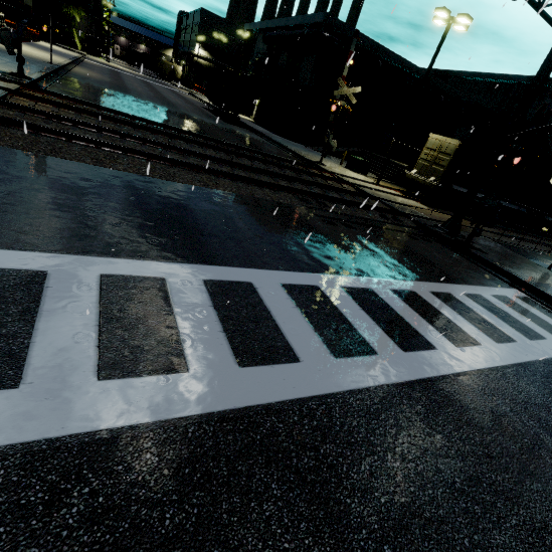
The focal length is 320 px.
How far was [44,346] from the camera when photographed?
122 inches

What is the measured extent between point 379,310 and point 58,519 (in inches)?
209

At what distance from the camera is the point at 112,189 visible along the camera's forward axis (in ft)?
23.4

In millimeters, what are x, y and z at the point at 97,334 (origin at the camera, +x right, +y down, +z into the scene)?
(-1895, 623, 3437)

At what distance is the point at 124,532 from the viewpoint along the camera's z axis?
2058 millimetres

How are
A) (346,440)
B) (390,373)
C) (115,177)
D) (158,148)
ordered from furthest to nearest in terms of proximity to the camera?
1. (158,148)
2. (115,177)
3. (390,373)
4. (346,440)

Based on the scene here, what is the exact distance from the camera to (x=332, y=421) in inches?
132

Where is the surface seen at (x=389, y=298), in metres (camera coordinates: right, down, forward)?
(2.39, 0.47, 6.69)

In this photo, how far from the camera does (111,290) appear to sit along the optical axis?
4.15 meters

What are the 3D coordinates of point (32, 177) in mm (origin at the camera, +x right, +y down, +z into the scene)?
(-4726, -1909, 6399)

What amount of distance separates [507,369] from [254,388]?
4819 mm

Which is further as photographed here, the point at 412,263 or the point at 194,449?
the point at 412,263

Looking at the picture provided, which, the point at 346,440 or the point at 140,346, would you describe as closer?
the point at 346,440

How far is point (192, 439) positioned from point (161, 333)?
139cm

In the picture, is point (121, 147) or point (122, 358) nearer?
point (122, 358)

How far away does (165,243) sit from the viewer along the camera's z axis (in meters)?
5.70

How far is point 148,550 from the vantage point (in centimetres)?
201

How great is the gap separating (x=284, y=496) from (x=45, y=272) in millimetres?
3749

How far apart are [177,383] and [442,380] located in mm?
3764

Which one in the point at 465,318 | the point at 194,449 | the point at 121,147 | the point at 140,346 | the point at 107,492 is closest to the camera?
the point at 107,492

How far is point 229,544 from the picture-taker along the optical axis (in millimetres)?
2165

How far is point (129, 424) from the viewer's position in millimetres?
2687

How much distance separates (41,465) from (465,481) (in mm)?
3783
